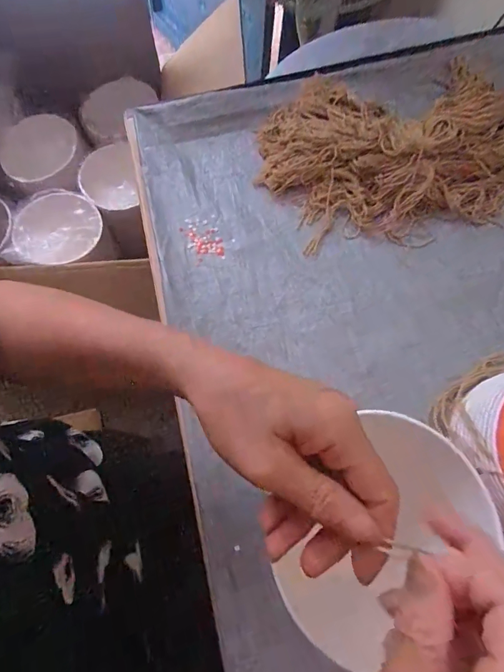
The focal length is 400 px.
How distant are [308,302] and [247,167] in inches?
8.53

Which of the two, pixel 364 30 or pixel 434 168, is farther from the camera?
pixel 364 30

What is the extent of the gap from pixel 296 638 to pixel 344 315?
1.035 feet

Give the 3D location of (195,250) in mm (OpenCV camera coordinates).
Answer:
(-73, -113, 508)

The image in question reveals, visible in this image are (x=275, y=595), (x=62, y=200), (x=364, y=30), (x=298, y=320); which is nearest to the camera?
(x=275, y=595)

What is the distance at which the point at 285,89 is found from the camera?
561mm

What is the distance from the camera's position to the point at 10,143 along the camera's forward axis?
2.498ft

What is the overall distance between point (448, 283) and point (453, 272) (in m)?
0.02

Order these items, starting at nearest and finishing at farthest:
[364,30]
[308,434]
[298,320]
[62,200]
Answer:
[308,434] → [298,320] → [364,30] → [62,200]

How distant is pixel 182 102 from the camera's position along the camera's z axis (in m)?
0.54

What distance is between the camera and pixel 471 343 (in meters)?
0.48

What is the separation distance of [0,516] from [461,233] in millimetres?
560

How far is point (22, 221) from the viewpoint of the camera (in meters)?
0.72

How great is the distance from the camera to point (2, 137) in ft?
2.48

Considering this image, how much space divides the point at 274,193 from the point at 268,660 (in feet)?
1.61

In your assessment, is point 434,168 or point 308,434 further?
point 434,168

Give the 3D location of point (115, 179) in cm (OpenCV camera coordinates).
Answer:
(-28.9, -33.3, 81.0)

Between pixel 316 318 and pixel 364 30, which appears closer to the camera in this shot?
pixel 316 318

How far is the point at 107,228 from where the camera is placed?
733 millimetres

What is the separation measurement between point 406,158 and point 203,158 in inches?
10.35

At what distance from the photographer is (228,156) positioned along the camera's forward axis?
1.795 feet

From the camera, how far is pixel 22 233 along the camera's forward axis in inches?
28.52

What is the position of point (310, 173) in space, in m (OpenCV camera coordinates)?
(0.075, -0.215, 0.523)
